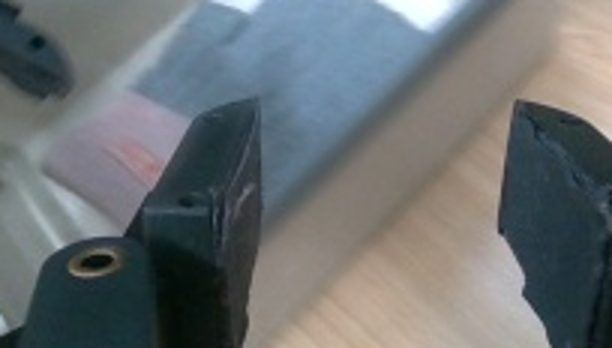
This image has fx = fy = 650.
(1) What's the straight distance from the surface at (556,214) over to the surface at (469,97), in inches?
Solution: 6.5
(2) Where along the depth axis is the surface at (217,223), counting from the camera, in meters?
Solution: 0.072
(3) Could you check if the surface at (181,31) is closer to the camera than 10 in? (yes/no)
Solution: No
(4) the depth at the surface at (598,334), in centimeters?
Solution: 7.7
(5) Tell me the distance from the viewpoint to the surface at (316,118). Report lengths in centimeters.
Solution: 26.6
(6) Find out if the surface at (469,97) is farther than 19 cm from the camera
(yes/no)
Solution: Yes
